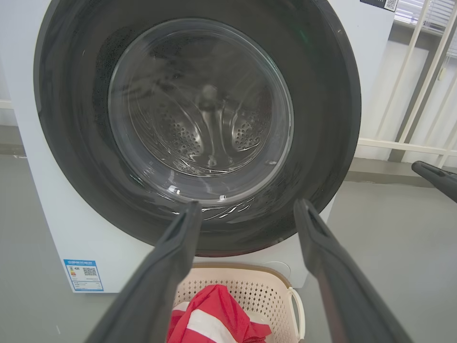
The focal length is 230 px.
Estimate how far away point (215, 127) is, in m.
0.47
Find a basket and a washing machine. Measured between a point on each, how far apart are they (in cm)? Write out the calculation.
Basket: at (263, 293), depth ≈ 56.5 cm
Washing machine: at (189, 98), depth ≈ 43.1 cm
Difference across the image ≈ 45.8 cm
Depth difference = 56.5 - 43.1 = 13.4 cm
Straight-line distance = √(difference across the image² + depth difference²) = √(45.8² + 13.4²) = 47.7 cm
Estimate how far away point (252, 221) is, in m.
0.46
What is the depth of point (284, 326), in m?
0.49
